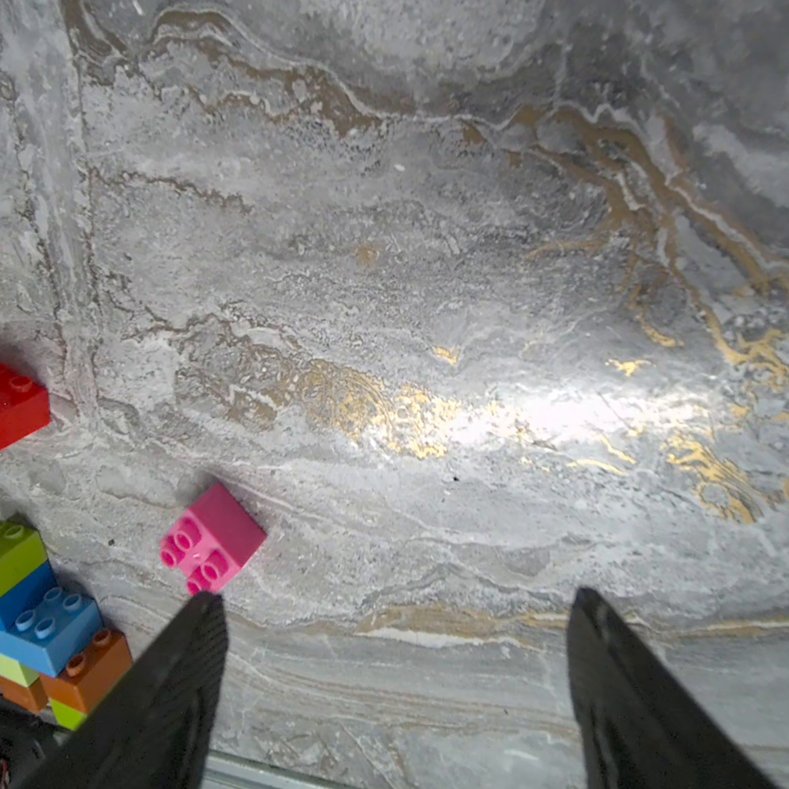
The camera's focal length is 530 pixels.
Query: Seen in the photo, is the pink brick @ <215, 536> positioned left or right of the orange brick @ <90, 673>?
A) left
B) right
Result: B)
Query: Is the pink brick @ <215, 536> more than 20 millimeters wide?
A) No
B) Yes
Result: B)
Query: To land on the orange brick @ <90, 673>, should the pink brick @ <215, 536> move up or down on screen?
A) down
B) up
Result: A)
